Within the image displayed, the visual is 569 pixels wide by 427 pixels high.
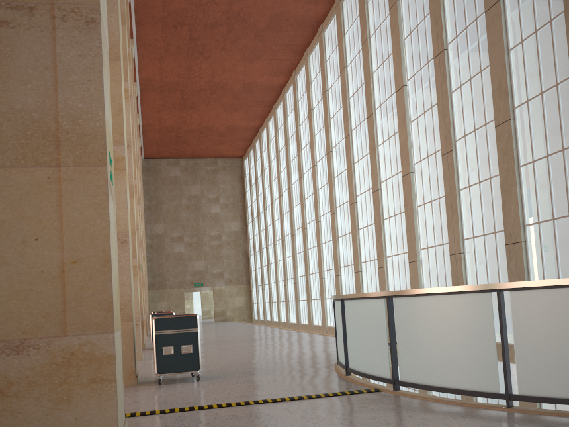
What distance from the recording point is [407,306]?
9.76m

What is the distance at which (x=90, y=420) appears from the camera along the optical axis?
6.84 m

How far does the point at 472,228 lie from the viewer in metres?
19.1

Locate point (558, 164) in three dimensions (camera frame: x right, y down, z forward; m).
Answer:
(7.00, -1.24, 15.10)

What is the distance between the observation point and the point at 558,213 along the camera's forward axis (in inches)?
594

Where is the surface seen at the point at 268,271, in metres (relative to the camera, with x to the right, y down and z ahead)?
(-1.38, 5.16, 51.60)

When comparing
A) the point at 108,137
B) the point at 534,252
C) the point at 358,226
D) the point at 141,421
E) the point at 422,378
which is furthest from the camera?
the point at 358,226

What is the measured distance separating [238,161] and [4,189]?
186 feet

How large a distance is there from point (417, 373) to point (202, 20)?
27.9 meters

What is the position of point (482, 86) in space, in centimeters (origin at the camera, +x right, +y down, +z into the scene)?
(612, -390, 1847)

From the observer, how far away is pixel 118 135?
1404cm

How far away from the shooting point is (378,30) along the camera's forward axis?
87.5ft

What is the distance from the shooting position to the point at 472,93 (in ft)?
62.5

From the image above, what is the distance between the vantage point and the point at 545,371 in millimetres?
7673

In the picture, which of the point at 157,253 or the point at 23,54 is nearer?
the point at 23,54

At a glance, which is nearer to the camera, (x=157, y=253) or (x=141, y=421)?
(x=141, y=421)

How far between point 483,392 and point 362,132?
2145cm

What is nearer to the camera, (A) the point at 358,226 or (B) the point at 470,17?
(B) the point at 470,17

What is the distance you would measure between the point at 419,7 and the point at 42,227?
19.2 m

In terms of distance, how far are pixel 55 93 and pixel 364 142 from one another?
2227cm

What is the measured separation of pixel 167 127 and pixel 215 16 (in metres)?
20.0

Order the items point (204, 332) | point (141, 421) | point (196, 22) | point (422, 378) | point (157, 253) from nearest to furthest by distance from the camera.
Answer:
point (141, 421) < point (422, 378) < point (196, 22) < point (204, 332) < point (157, 253)

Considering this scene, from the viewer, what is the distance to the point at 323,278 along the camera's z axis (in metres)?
35.4
